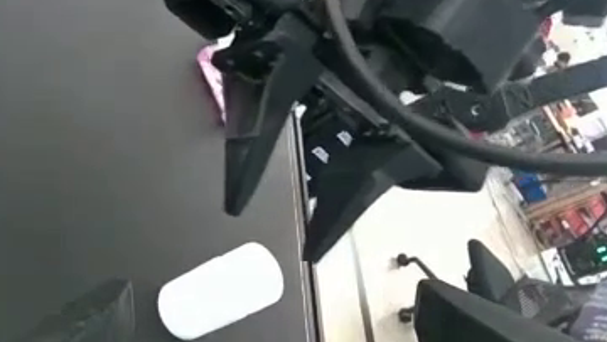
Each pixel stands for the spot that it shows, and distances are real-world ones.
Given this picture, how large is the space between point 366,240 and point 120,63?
100.20 inches

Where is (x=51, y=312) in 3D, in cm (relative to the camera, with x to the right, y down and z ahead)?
(-10.9, 6.1, 22.1)

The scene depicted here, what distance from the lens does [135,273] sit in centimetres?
27.3

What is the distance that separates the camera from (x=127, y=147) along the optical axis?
0.316 m

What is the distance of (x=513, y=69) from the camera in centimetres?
24.0

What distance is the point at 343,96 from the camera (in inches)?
10.70

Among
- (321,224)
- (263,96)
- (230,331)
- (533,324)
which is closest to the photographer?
(533,324)

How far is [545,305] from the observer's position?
278.5 cm

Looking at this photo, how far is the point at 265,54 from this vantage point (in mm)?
241

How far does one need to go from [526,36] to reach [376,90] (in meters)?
0.064

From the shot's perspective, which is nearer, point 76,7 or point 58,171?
point 58,171

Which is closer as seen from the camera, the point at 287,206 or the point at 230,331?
the point at 230,331

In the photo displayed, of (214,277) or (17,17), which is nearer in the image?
(214,277)

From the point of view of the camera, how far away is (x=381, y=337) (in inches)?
96.41

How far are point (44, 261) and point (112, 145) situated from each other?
0.094 m

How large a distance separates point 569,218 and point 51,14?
17.415 feet

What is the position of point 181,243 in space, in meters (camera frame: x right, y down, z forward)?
(-0.072, 0.043, 0.314)

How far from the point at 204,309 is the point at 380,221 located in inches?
111.57

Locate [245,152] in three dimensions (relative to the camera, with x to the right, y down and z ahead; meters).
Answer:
(-0.027, -0.008, 0.244)

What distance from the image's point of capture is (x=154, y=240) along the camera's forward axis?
29.6 cm

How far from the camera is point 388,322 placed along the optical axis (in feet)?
8.459

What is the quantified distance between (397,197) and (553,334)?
341.2cm

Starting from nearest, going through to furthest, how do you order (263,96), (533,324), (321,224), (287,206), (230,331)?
(533,324)
(263,96)
(321,224)
(230,331)
(287,206)
